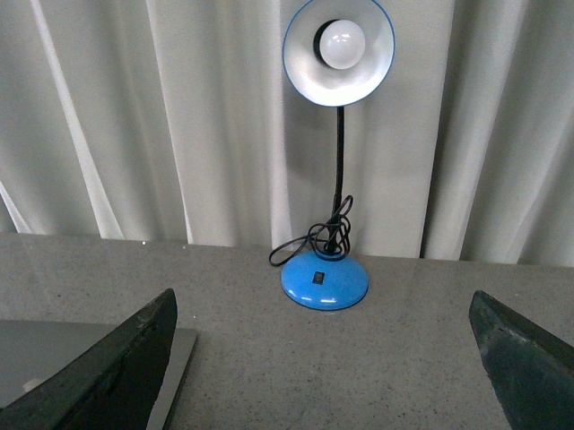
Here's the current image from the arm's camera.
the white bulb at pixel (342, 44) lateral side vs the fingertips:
right
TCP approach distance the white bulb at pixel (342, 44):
34 cm
